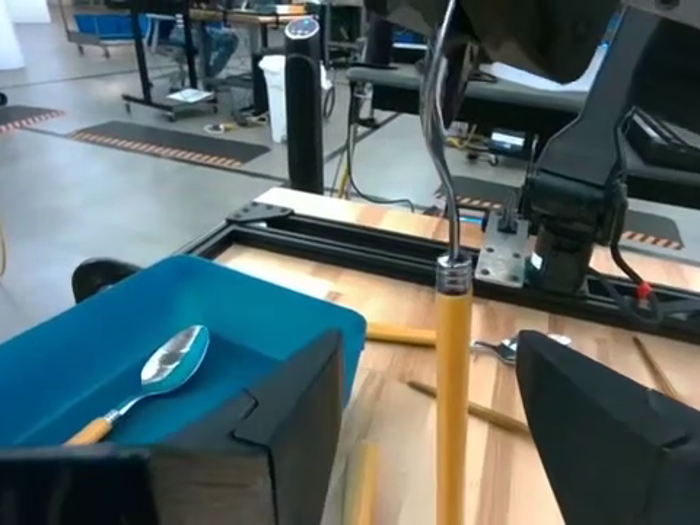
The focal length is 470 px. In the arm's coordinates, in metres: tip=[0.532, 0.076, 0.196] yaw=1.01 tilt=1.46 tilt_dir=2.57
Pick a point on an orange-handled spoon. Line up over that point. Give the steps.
Orange-handled spoon: pixel (168, 363)
Where the gripper would land: below the picture
Gap right in the picture ≈ -0.159 m
Gap up in the picture ≈ 0.188 m
Picture right, in the arm's axes = (cos(yaw), sin(yaw)) = (cos(1.01), sin(1.01)) = (0.532, 0.847)
Picture up, in the arm's axes = (-sin(yaw), cos(yaw)) = (-0.847, 0.532)
Move = gap right * picture right + gap up * picture up = -0.159 * (0.532, 0.847) + 0.188 * (-0.847, 0.532) = (-0.244, -0.035) m
New position = tip + move = (0.532, 0.076) + (-0.244, -0.035) = (0.288, 0.041) m
Length of the move = sqrt((-0.244)^2 + (-0.035)^2) = 0.246 m
Already lined up (within 0.02 m)? 0.246 >= 0.02, so no
